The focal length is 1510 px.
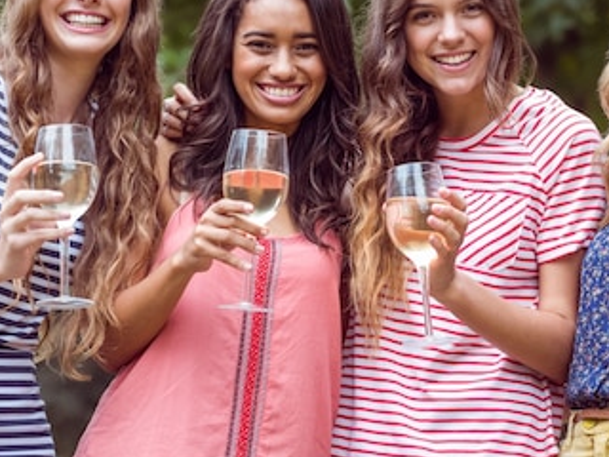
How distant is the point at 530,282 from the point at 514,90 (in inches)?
22.4

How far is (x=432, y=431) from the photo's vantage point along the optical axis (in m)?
4.02

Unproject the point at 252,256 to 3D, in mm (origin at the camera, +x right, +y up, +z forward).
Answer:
(-141, -74, 4049)

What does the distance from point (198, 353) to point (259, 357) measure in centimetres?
16

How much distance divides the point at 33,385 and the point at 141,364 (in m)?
0.29

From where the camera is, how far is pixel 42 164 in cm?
353

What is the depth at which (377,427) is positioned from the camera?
409cm

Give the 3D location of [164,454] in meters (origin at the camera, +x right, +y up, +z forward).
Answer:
(-0.36, -0.59, 3.94)

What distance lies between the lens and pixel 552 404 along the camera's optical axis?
162 inches

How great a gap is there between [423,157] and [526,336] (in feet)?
2.14

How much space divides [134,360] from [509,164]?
117 centimetres

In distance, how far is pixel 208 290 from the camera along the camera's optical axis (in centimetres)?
410

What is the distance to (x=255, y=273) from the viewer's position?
13.3 ft

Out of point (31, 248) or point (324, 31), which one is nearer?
point (31, 248)

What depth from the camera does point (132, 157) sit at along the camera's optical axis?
420 centimetres

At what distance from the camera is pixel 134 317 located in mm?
3974

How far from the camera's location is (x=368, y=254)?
13.4 ft

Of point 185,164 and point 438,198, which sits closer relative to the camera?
point 438,198

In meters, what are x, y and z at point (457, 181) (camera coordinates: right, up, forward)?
(0.43, 0.13, 4.22)

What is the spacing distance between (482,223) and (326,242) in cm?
44
